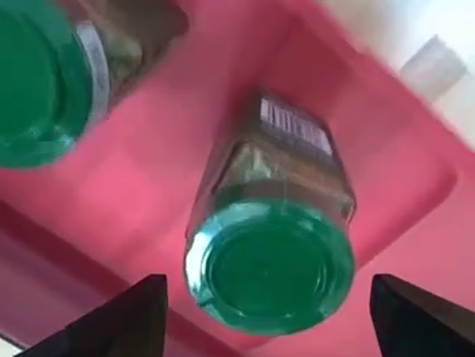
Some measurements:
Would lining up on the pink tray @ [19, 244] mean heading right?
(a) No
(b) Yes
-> a
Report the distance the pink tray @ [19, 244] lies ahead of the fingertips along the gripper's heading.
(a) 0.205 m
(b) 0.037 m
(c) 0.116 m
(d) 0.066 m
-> c
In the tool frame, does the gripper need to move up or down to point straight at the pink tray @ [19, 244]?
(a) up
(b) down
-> b
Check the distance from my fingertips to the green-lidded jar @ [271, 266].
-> 0.006 m.
